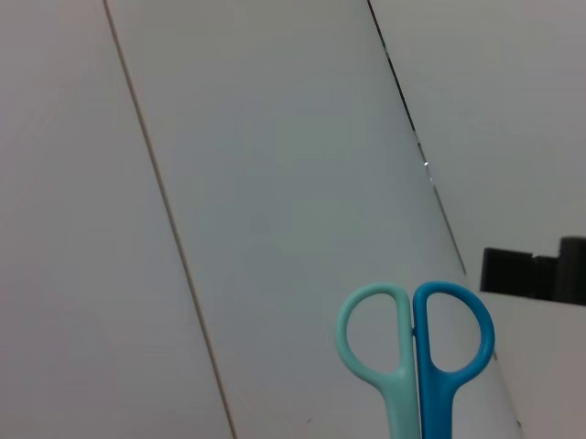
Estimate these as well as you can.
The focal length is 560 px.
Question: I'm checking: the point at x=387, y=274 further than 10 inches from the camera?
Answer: Yes.

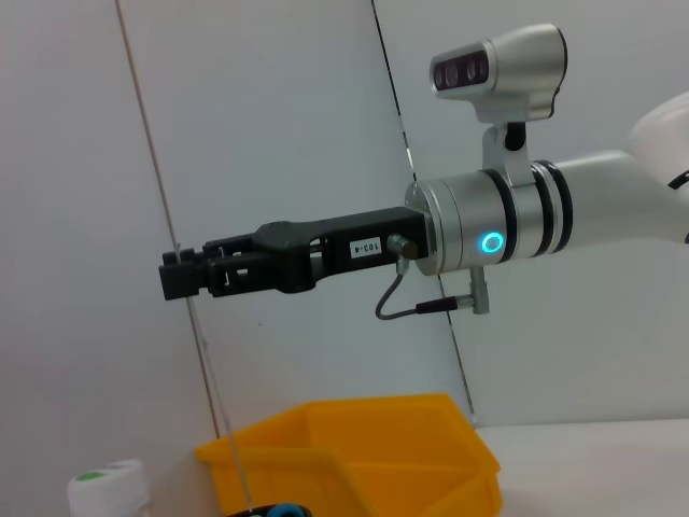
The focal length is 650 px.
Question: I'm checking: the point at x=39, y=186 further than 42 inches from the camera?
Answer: No.

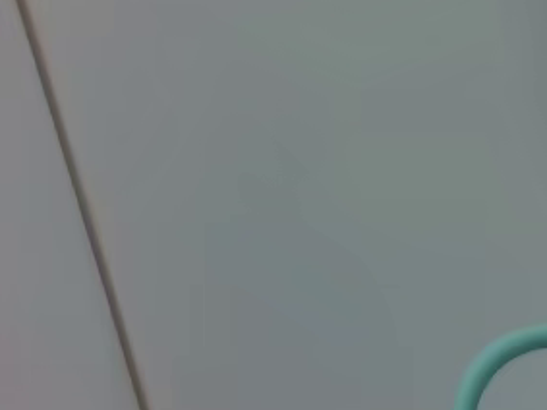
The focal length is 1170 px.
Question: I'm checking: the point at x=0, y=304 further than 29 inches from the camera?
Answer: No.

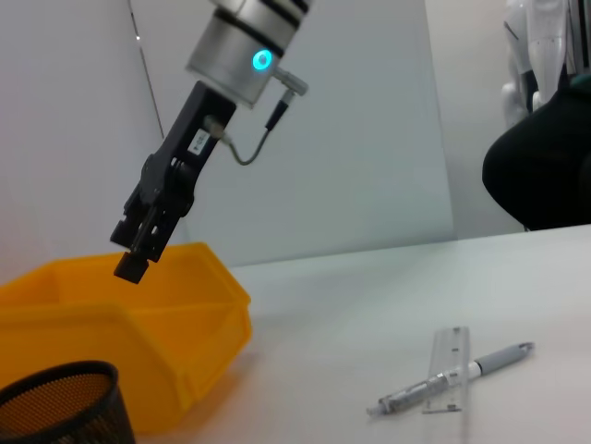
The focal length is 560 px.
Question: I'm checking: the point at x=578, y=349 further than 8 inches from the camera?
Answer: Yes.

